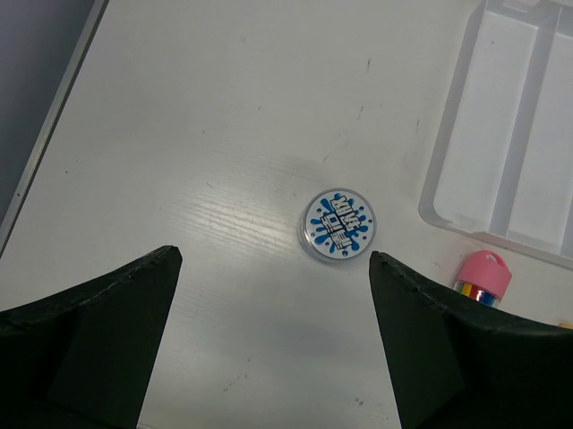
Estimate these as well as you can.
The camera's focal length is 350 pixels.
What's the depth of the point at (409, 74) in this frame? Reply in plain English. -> The depth is 39.1 centimeters.
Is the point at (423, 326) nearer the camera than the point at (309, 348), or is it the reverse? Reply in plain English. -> It's the point at (423, 326).
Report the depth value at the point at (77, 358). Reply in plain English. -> About 8.0 centimeters from the camera.
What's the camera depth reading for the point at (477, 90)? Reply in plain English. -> The point at (477, 90) sits about 38.9 centimeters away.
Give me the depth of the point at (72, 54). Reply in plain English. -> The point at (72, 54) sits about 39.2 centimeters away.
